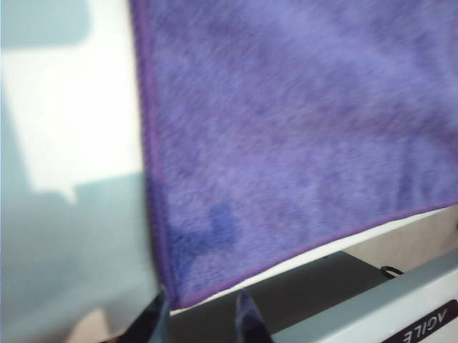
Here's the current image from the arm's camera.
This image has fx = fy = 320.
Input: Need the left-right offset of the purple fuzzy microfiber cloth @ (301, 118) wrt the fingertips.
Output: Right 0.039 m.
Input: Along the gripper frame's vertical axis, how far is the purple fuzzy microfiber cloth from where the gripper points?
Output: Up 0.029 m.
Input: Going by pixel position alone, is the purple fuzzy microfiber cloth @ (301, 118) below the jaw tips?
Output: No.
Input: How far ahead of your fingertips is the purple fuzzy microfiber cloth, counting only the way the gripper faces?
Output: 0.077 m.
